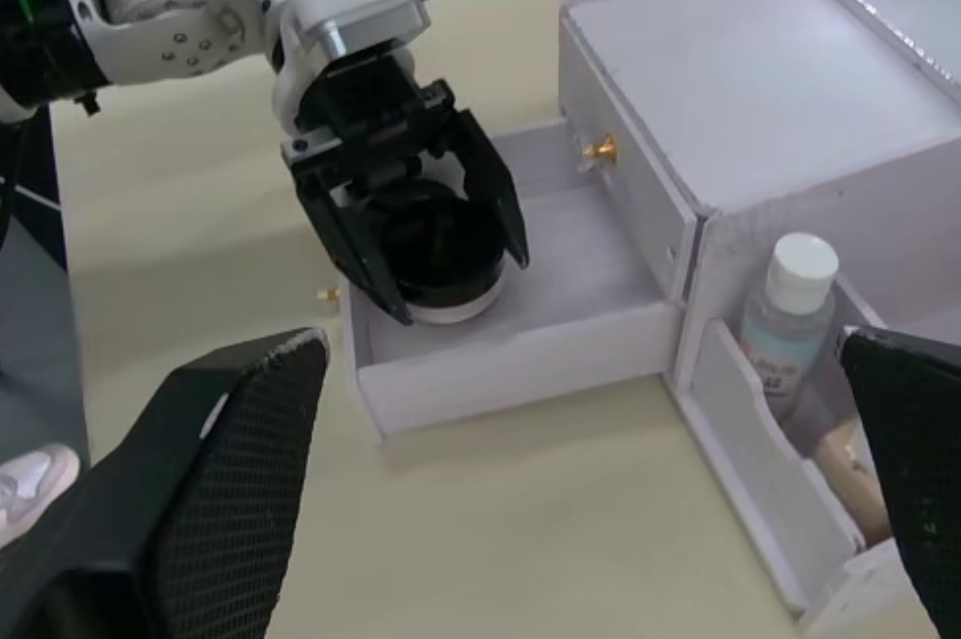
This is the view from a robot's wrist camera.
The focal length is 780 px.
- To swap the places of the gold knob and the white cap seen at (804, 261), which way in the image must the white cap seen at (804, 261) move, right or left?
= left
- Which side of the gold knob, left or right, should a spoon go if it must sit between the gold knob and the white cap seen at (804, 261) in the picture?
= right
